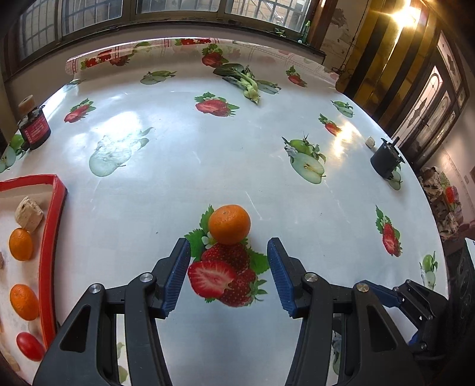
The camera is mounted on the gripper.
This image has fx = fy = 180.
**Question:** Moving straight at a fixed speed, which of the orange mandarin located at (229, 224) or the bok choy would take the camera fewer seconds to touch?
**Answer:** The orange mandarin.

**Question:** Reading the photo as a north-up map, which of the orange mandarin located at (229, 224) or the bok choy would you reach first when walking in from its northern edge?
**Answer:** The bok choy.

